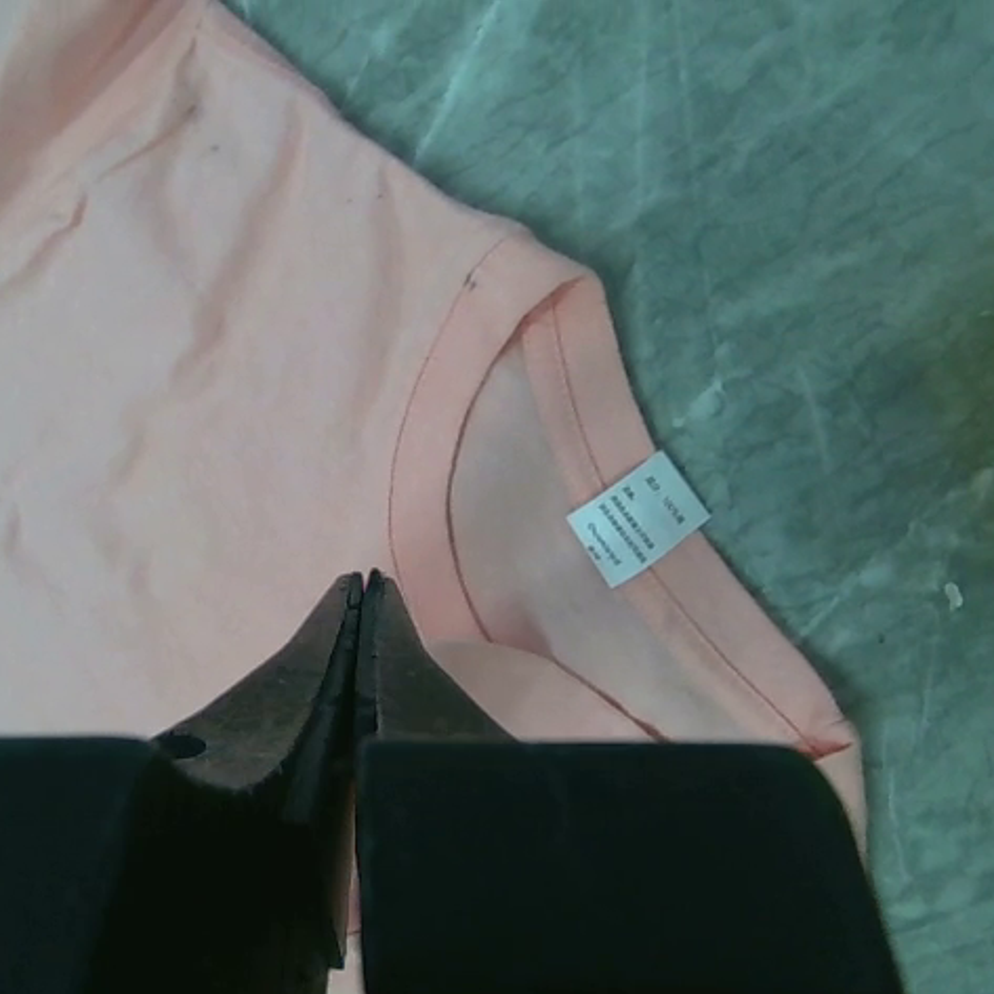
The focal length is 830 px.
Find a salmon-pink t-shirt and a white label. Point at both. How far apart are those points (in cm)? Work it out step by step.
Salmon-pink t-shirt: at (160, 362), depth ≈ 29.0 cm
White label: at (637, 520), depth ≈ 24.1 cm
Difference in the image plane ≈ 16.2 cm
Depth difference = 29.0 − 24.1 = 4.9 cm
Straight-line distance = √(difference in the image plane² + depth difference²) = √(16.2² + 4.9²) = 16.9 cm
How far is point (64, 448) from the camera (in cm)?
30.9
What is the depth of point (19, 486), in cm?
32.0
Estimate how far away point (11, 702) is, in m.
0.341
